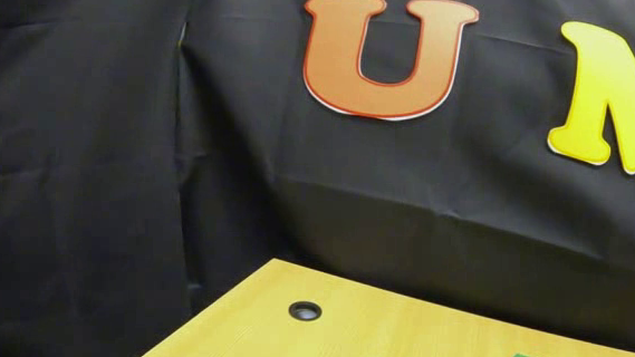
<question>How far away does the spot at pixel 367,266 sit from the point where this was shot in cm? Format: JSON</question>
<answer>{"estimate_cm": 60.9}</answer>
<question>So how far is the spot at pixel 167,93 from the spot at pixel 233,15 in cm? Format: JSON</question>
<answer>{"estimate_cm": 22.0}</answer>
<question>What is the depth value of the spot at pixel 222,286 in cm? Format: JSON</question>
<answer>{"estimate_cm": 73.8}</answer>
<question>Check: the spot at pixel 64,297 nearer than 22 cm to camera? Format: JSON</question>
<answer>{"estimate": false}</answer>
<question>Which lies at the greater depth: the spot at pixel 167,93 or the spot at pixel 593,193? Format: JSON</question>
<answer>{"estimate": "spot at pixel 167,93"}</answer>
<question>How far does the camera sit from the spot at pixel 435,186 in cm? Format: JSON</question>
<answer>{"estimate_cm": 54.8}</answer>
